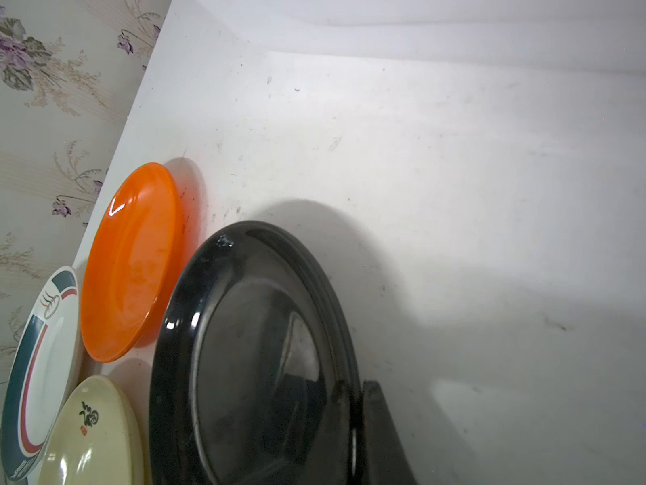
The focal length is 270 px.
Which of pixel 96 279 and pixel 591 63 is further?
pixel 96 279

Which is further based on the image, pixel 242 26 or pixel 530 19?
pixel 242 26

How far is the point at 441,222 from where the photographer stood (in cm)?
10.2

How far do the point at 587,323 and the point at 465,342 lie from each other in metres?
0.035

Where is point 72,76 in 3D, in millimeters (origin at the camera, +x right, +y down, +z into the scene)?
(-322, -201, 388)

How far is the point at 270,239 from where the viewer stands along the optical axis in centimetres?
13.4

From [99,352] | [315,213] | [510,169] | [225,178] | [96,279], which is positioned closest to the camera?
[510,169]

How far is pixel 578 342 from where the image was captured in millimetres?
72

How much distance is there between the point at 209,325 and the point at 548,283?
16.8 centimetres

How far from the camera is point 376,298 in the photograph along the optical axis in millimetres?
113

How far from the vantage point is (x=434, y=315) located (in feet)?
0.320

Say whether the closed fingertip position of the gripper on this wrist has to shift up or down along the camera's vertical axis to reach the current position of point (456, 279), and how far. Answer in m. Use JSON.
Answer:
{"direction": "up", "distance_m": 0.037}

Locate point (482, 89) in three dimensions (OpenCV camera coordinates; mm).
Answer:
(64, -57, 103)

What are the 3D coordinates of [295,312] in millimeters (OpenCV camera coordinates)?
(-12, 30, 129)

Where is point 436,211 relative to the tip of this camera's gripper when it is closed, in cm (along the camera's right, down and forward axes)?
(3.5, -6.2, 0.9)

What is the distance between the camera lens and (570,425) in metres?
0.070

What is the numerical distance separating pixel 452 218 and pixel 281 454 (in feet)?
0.393

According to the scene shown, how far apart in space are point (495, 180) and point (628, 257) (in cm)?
4.2

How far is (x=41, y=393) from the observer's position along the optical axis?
1.042 ft

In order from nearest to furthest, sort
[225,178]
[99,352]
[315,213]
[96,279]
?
[315,213] → [225,178] → [99,352] → [96,279]

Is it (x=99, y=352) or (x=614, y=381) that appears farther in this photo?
(x=99, y=352)

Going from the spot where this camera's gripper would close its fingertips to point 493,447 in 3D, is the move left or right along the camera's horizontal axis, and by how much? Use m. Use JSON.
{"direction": "right", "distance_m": 0.043}

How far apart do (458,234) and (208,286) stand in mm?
140

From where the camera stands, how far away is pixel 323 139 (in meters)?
0.153

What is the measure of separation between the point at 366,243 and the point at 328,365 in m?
0.051

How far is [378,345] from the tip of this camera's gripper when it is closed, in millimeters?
22

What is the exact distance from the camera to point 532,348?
79mm
